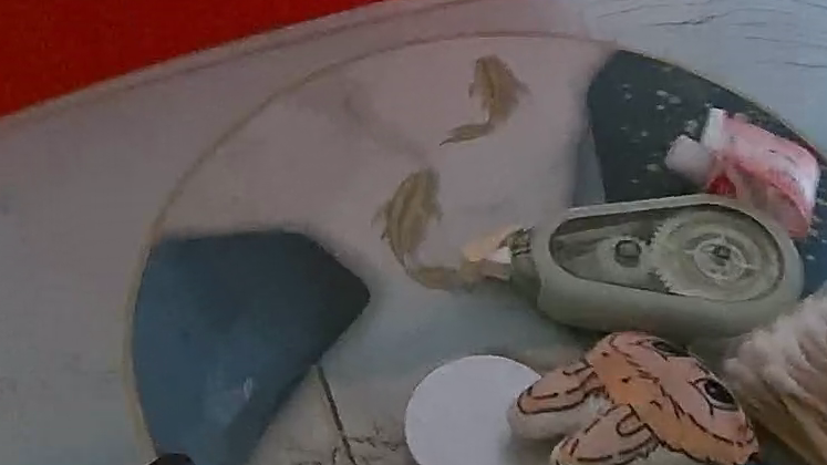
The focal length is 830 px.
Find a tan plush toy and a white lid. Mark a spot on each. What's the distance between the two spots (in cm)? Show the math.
Tan plush toy: pixel (636, 412), depth ≈ 17.9 cm
White lid: pixel (457, 412), depth ≈ 19.7 cm
Gap across the image ≈ 4.0 cm
Depth gap = 19.7 − 17.9 = 1.8 cm
Total distance = √(gap across the image² + depth gap²) = √(4.0² + 1.8²) = 4.4 cm
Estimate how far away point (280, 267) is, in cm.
24.1
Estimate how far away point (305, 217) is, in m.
0.254
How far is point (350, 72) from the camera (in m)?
0.301
